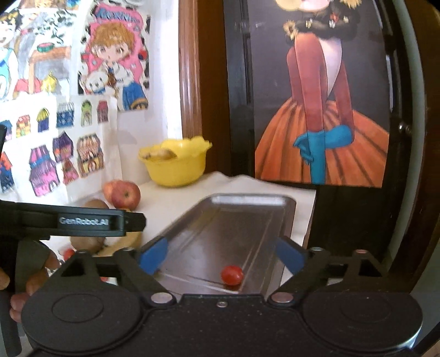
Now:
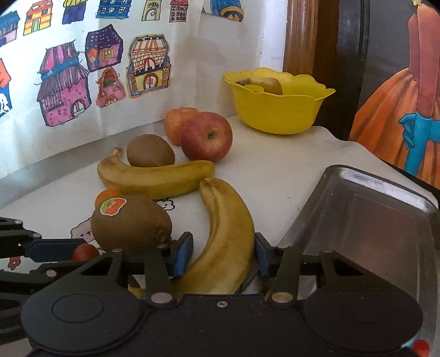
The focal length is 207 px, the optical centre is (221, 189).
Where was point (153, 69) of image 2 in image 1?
[92, 157]
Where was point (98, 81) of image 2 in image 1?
[62, 169]
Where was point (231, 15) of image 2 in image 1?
[139, 105]
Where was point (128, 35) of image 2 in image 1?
[75, 137]
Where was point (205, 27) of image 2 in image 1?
[120, 121]
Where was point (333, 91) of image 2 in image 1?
[211, 144]
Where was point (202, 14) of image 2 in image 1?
[117, 112]
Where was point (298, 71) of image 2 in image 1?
[192, 134]
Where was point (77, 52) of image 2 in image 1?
[48, 151]
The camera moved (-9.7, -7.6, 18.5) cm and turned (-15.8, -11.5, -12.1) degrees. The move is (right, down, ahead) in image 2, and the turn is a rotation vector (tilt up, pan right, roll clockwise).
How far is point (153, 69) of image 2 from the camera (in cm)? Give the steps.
In image 1: (92, 157)
Lens distortion: too large to triangulate
Estimated depth ≈ 28.1 cm
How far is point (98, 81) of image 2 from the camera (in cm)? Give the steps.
In image 1: (62, 169)
Lens distortion: too large to triangulate
Estimated depth ≈ 22.2 cm
